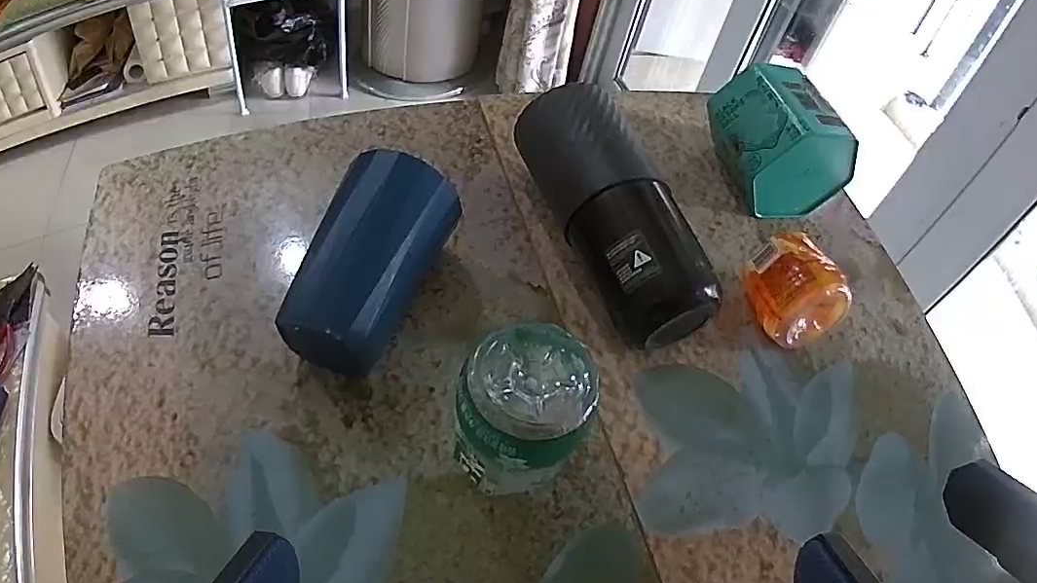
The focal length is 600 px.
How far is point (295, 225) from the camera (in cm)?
36.9
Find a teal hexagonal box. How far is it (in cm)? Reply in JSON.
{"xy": [787, 149], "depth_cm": 38.6}
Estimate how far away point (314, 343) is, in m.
0.293
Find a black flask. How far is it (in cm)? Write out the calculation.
Pixel: (608, 197)
Edge pixels: (569, 240), (665, 185)
Size in the image = √((665 − 569)² + (240 − 185)²) = 111 px
Actual size ≈ 6.7 cm
Depth = focal length × actual size / size in the image = 600 × 6.7 / 111 = 36.2 cm
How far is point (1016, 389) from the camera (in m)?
1.524
